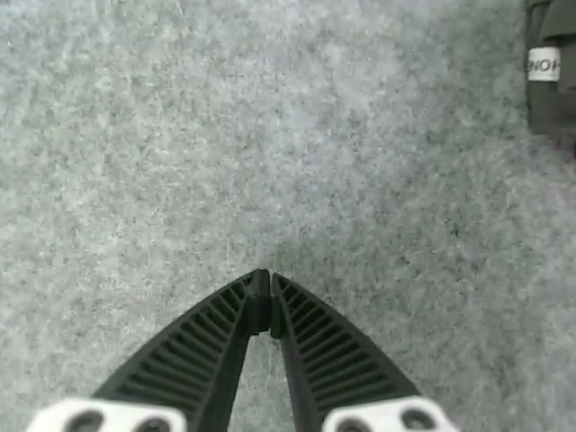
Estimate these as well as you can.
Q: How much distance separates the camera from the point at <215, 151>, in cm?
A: 14 centimeters.
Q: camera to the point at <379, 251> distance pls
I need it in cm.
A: 14 centimeters.
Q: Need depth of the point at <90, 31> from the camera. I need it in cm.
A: 15 centimeters.
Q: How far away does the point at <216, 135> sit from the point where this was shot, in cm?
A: 14 centimeters.
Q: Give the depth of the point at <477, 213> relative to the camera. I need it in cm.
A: 14 centimeters.
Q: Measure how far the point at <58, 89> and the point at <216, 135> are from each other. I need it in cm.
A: 6 centimeters.
